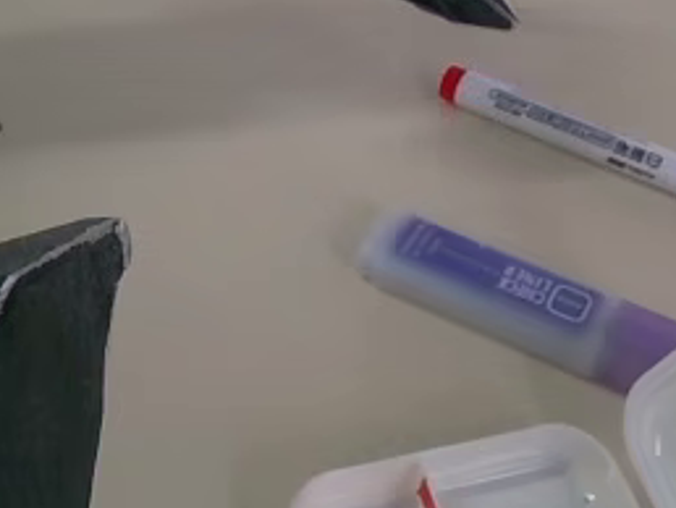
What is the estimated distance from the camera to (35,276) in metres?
0.082

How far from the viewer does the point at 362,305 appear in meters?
0.317

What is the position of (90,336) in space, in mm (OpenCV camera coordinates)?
(-22, 7, 94)

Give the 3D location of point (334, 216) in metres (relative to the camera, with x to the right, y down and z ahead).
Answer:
(-0.001, -0.013, 0.340)

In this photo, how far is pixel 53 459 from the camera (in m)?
0.085

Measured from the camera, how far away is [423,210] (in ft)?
1.127

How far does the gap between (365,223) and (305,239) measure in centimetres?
2.1

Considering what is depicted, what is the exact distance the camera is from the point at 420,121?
1.224ft

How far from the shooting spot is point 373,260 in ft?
1.038

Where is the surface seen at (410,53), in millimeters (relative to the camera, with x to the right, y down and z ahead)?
(29, -78, 399)

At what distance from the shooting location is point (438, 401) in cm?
29.6

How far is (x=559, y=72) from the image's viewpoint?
1.299 feet

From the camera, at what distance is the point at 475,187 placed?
0.353 m

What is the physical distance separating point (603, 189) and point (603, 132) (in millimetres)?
21
